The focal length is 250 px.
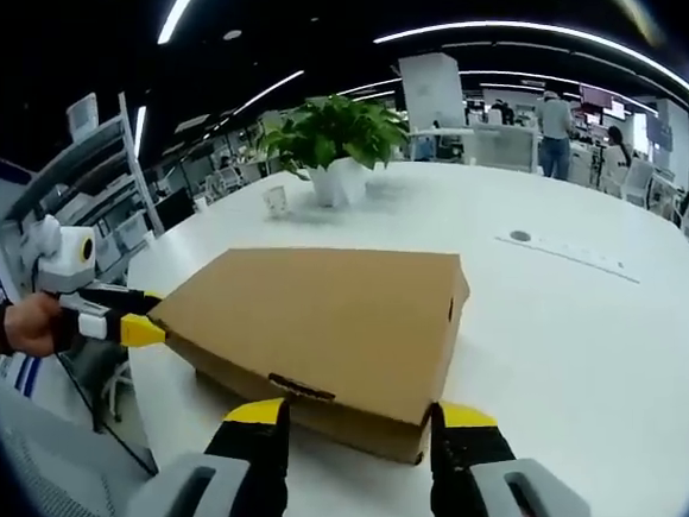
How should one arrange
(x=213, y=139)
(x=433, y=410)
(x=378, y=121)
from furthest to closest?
1. (x=213, y=139)
2. (x=378, y=121)
3. (x=433, y=410)

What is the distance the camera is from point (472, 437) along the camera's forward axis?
6.4 centimetres

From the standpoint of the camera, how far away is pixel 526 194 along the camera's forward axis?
1.773 feet

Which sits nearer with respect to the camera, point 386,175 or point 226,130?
point 386,175

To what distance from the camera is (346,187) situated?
643 millimetres

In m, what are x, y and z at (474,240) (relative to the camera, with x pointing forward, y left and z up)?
(0.385, -0.219, 0.035)

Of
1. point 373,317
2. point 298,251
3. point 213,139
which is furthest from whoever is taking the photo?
point 213,139

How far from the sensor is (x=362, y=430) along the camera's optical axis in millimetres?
100

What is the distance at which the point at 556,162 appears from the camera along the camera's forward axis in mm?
1753

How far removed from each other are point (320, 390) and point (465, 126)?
568.5 centimetres

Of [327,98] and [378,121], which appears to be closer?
[327,98]

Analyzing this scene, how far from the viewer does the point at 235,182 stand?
482.5 cm

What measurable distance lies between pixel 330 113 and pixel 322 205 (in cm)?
26.5

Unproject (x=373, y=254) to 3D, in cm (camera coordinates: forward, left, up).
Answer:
(20.7, -2.4, 0.3)

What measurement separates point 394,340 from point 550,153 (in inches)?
112.61

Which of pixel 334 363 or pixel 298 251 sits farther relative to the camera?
pixel 298 251

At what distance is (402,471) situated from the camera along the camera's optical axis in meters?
0.132

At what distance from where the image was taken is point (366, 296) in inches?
6.19

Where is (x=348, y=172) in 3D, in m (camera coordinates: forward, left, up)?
(0.626, -0.009, 0.223)

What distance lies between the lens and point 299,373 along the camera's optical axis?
0.366 ft

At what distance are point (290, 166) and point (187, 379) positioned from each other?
24.10 inches

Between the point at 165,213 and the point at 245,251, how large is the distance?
2.300 meters

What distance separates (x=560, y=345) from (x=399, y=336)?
209 millimetres
